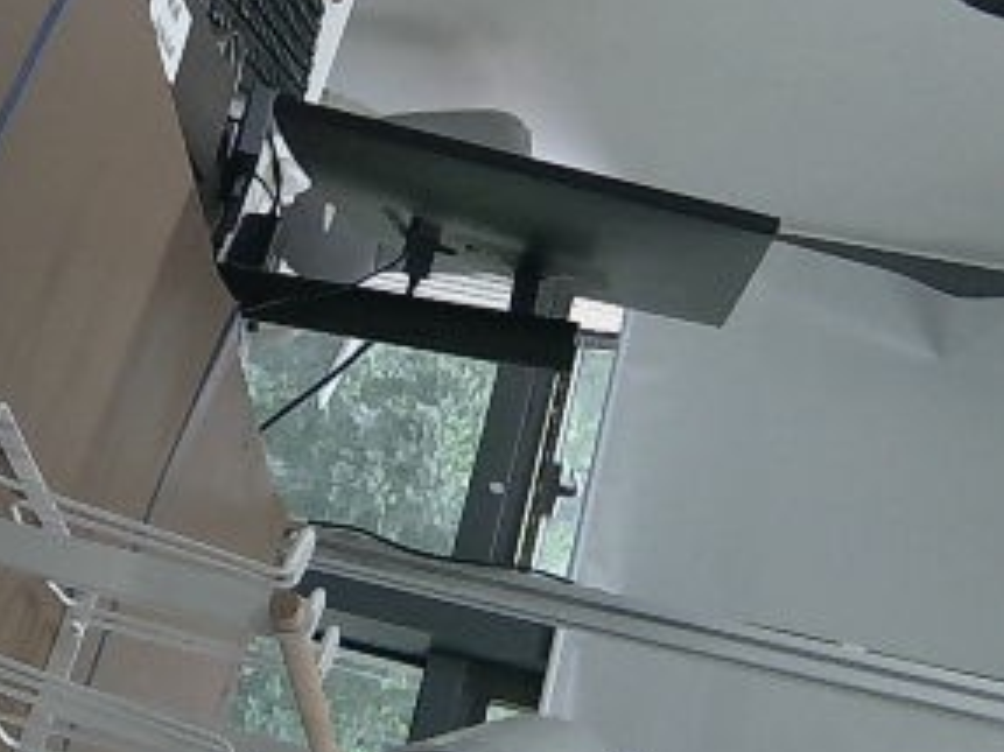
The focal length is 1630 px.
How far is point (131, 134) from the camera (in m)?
0.873
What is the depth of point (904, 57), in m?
2.517
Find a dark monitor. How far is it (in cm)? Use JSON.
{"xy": [641, 246], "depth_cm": 108.3}
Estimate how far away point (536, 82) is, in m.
2.838
